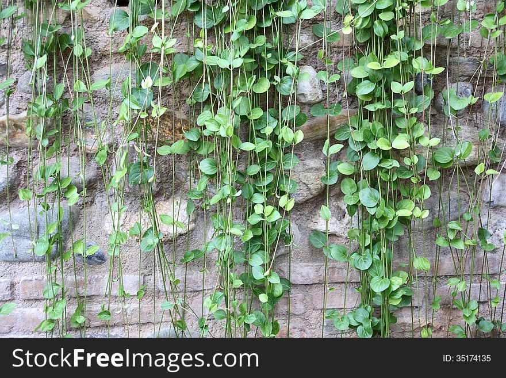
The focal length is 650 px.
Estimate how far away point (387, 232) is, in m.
1.229
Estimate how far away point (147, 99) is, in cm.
116.9
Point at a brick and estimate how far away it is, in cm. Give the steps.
Location: (92, 286)
Opposite edges: (19, 288), (141, 283)
Size in the image = sqrt((141 - 19)**2 + (288 - 283)**2) = 122 px
Physical size ~ 24.0 cm
Distance from the camera = focal length * physical size / size in the image = 650 * 24.0 / 122 = 127.9 cm
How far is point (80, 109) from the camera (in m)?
1.234
